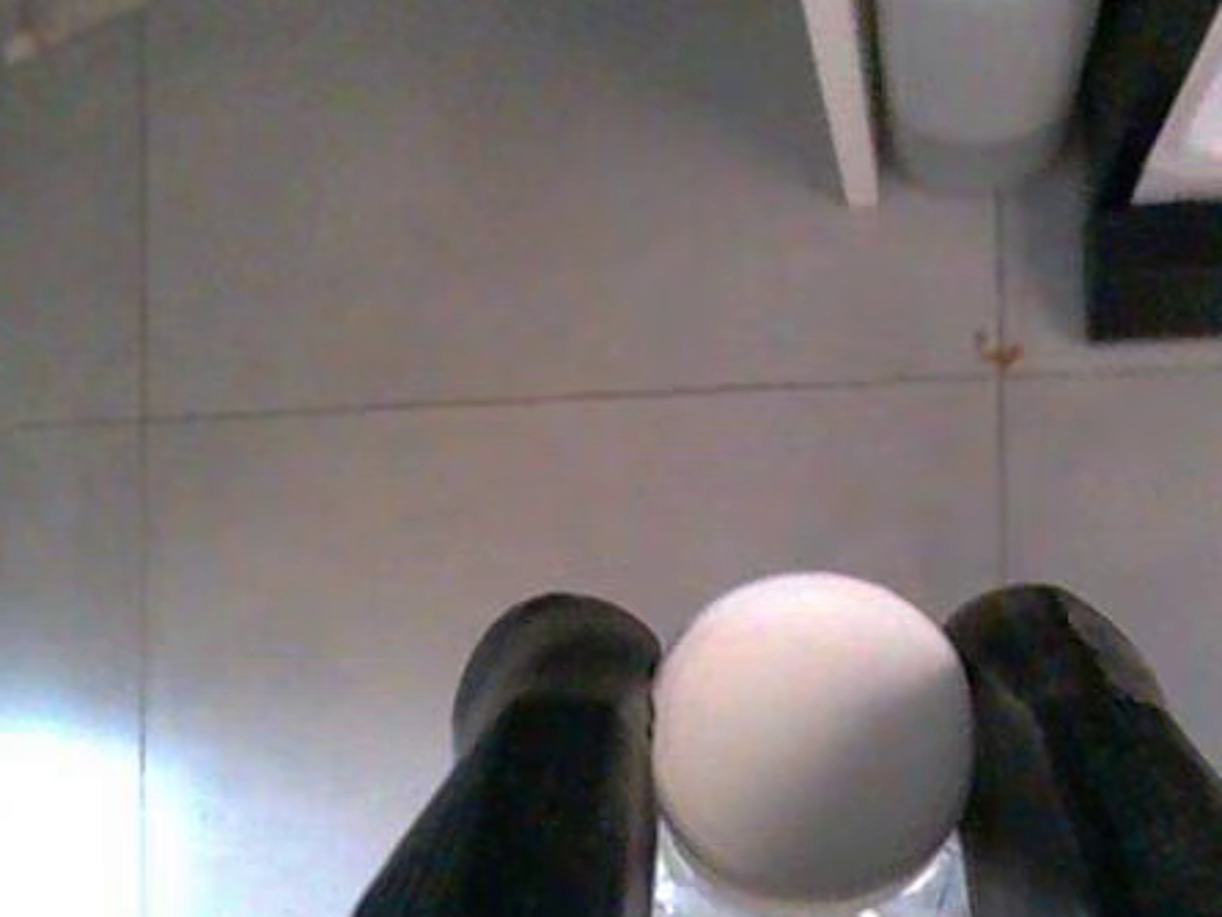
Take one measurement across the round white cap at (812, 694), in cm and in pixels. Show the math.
Physical span ≈ 2.6 cm
Edge pixels: (812, 575), (812, 901)
Span in pixels = 901 − 575 = 326 px
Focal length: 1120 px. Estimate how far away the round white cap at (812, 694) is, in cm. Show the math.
Distance from the camera = focal length × physical span ÷ span in pixels = 1120 × 2.6 ÷ 326 = 8.9 cm
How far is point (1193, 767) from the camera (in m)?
0.070
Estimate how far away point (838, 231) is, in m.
0.652
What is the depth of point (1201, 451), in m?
0.625
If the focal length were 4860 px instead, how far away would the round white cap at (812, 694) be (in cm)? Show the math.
Distance from the camera = focal length × physical span ÷ span in pixels = 4860 × 2.6 ÷ 326 = 38.8 cm
